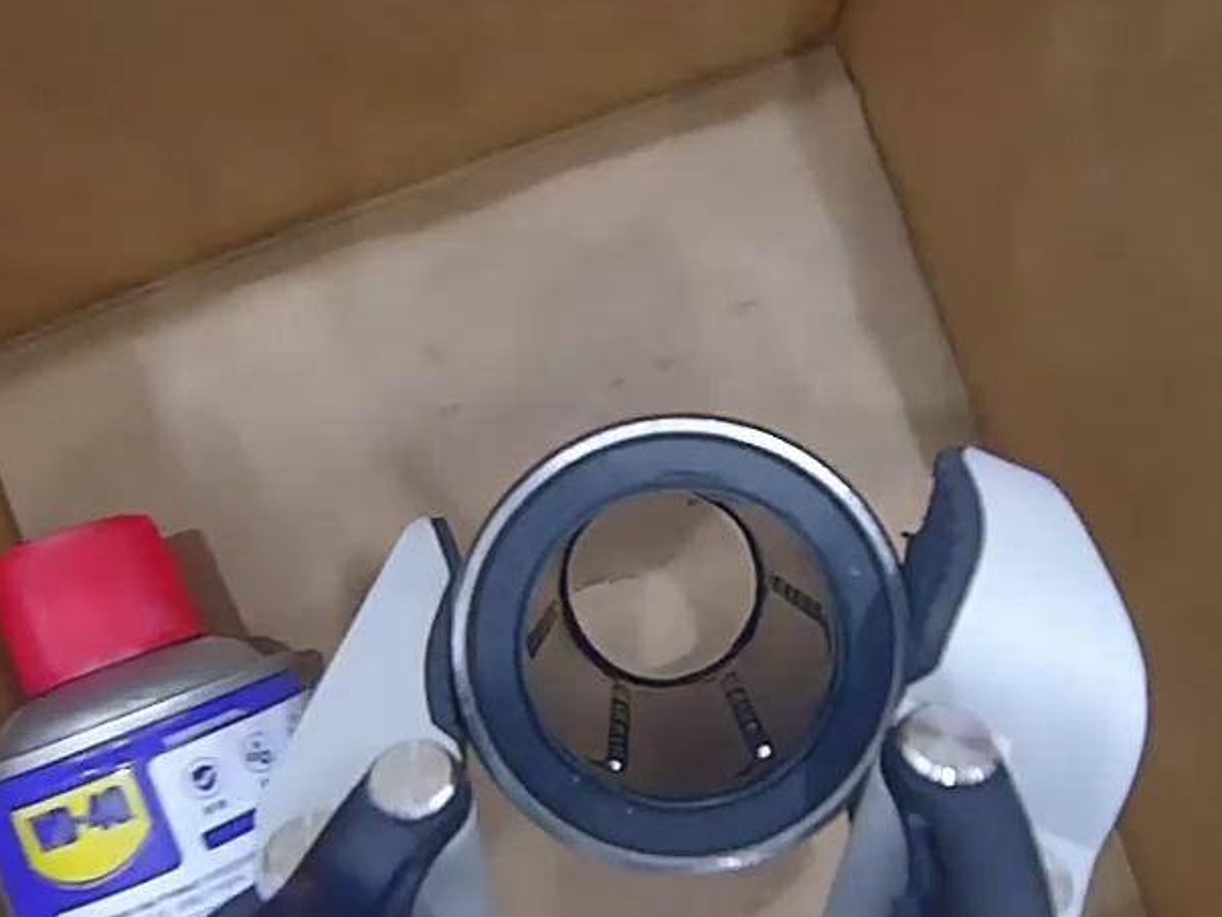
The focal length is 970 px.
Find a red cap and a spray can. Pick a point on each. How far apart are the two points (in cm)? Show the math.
Red cap: at (94, 596), depth ≈ 17.8 cm
Spray can: at (112, 796), depth ≈ 16.1 cm
Difference across the image ≈ 3.5 cm
Depth difference = 17.8 - 16.1 = 1.7 cm
Distance = √(difference across the image² + depth difference²) = √(3.5² + 1.7²) = 3.9 cm
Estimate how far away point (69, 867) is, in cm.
16.0
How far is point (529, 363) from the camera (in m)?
0.22
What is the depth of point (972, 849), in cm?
7.4
